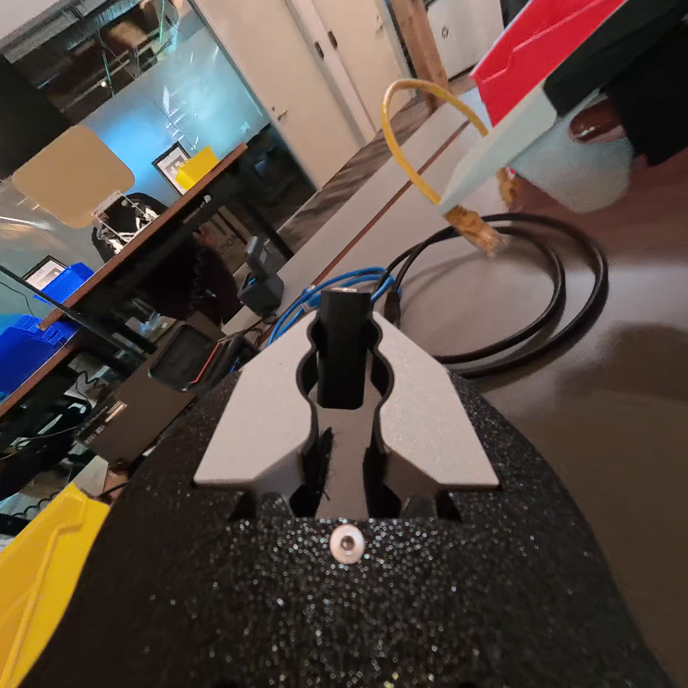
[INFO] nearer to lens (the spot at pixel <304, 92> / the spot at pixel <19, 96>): The spot at pixel <19, 96>
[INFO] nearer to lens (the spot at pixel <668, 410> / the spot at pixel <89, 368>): The spot at pixel <668, 410>
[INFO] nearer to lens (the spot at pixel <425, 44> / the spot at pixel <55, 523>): The spot at pixel <55, 523>
